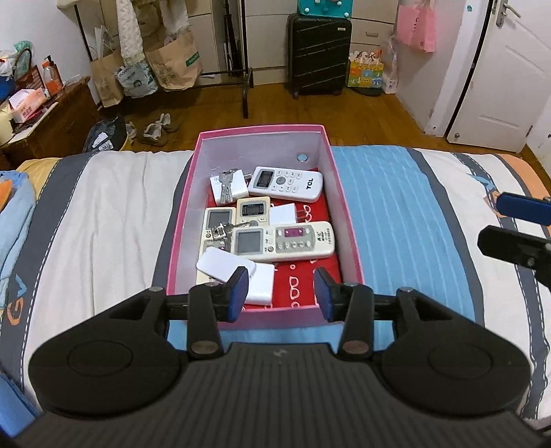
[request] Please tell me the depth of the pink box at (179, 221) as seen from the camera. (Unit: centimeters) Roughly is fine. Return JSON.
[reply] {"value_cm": 31}
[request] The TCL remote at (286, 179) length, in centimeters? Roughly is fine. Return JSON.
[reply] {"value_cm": 13}
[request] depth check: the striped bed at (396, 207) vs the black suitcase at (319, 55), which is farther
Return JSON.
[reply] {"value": "black suitcase"}
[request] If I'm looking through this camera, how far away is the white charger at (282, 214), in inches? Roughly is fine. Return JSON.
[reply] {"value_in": 16}
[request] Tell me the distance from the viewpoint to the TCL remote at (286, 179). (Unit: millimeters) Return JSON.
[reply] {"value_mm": 434}
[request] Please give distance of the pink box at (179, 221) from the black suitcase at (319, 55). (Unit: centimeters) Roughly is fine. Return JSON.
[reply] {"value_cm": 141}
